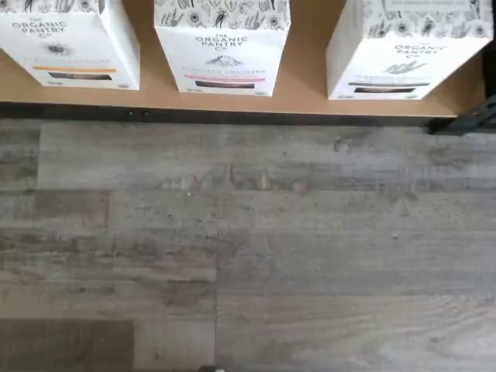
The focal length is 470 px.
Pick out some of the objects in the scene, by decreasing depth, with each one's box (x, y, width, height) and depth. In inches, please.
wooden shelf: [0, 0, 484, 117]; 23.8 in
white cracker box: [0, 0, 140, 90]; 18.6 in
white cracker box: [155, 0, 136, 96]; 17.8 in
white cracker box: [326, 0, 168, 100]; 17.7 in

